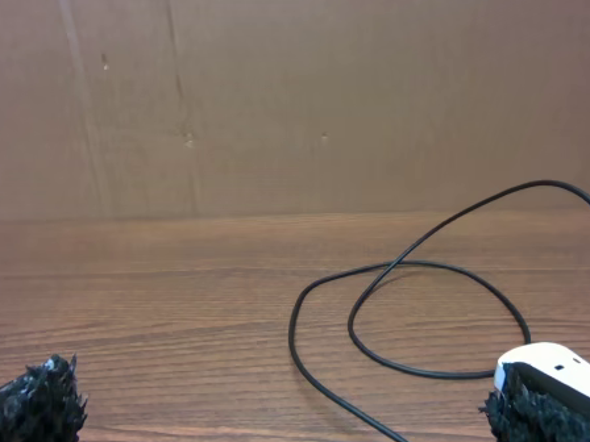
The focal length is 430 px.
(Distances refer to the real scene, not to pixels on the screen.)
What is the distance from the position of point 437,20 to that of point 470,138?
6.32 inches

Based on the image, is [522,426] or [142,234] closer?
[522,426]

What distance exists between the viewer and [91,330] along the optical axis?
41.1cm

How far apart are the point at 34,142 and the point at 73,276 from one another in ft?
0.806

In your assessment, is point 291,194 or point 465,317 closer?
point 465,317

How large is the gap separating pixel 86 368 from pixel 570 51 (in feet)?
2.140

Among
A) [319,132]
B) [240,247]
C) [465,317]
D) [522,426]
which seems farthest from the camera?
[319,132]

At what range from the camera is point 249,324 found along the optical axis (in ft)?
1.342

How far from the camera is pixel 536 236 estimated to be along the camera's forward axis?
1.771 ft

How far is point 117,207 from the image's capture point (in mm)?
656

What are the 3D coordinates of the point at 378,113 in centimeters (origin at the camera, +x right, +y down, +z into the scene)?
(11.3, -14.5, 58.0)

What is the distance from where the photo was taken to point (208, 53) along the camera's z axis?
1.851ft

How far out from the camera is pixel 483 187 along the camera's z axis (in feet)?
2.005

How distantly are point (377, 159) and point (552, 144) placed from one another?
0.239m

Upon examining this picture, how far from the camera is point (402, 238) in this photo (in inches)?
21.73

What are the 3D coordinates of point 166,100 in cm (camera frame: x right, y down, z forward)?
(-17.7, -16.6, 59.1)

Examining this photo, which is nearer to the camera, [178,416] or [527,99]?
[178,416]

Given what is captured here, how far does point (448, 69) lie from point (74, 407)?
57.5 centimetres

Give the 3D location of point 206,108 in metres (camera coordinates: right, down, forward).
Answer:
(-0.123, -0.156, 0.592)

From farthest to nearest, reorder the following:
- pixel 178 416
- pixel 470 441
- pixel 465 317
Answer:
pixel 465 317 > pixel 178 416 > pixel 470 441

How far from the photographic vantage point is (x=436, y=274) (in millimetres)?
472

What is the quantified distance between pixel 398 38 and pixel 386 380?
16.46 inches

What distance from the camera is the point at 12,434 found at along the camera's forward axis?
72 millimetres
